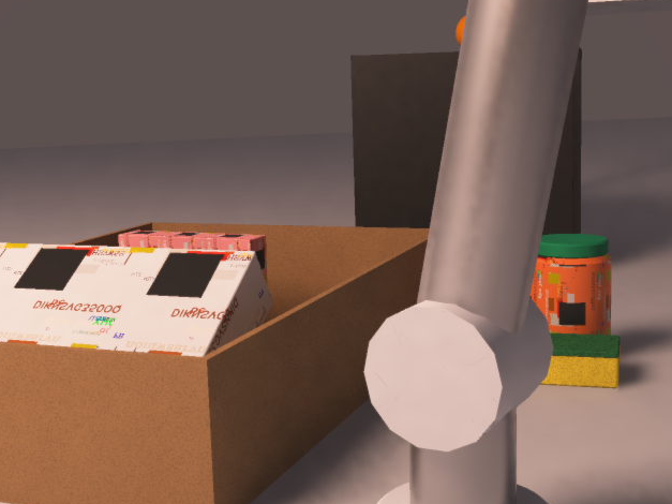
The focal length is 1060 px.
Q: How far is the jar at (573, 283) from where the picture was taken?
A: About 1.07 m
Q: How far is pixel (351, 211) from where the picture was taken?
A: About 2.38 m
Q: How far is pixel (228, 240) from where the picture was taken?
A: About 1.16 m
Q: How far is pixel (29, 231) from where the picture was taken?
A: About 2.23 m
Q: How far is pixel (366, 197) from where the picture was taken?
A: About 1.61 m
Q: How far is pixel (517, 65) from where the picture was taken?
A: About 0.56 m
